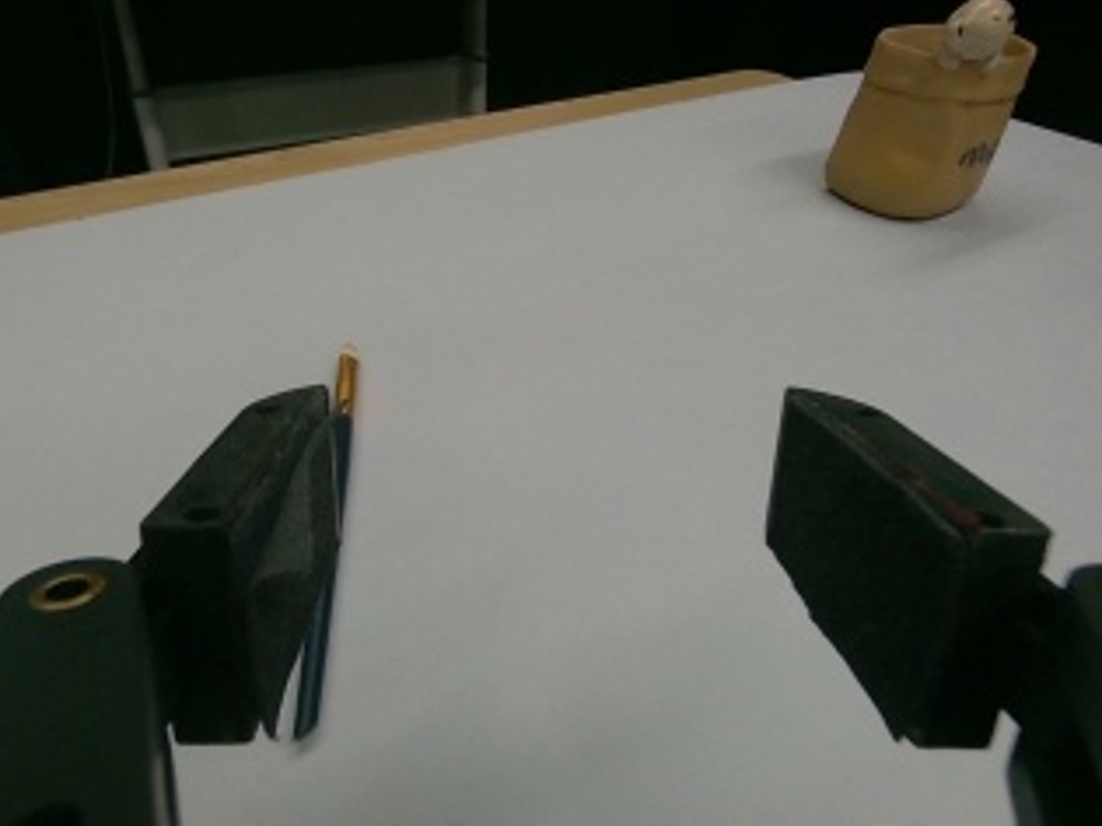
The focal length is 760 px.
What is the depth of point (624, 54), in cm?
182.6
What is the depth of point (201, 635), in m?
0.073
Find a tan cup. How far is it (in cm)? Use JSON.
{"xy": [928, 117], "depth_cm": 36.4}
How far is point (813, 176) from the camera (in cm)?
44.1
